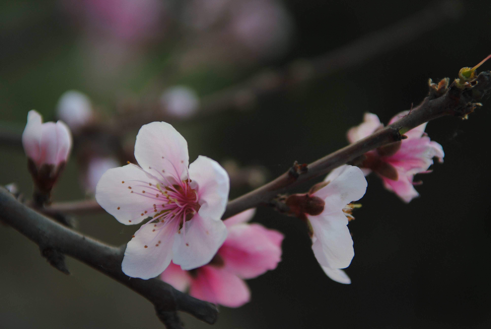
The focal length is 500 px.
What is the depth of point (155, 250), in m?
0.10
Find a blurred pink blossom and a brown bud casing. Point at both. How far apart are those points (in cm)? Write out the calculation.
Blurred pink blossom: at (231, 263), depth ≈ 12.0 cm
Brown bud casing: at (305, 205), depth ≈ 10.2 cm
Gap across the image ≈ 2.2 cm
Depth gap = 12.0 − 10.2 = 1.8 cm
Distance = √(gap across the image² + depth gap²) = √(2.2² + 1.8²) = 2.8 cm
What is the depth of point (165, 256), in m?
0.10
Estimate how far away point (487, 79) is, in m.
0.09
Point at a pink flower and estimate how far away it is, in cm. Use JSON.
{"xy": [166, 203], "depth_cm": 10.9}
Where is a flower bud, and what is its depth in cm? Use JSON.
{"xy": [45, 152], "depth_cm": 11.7}
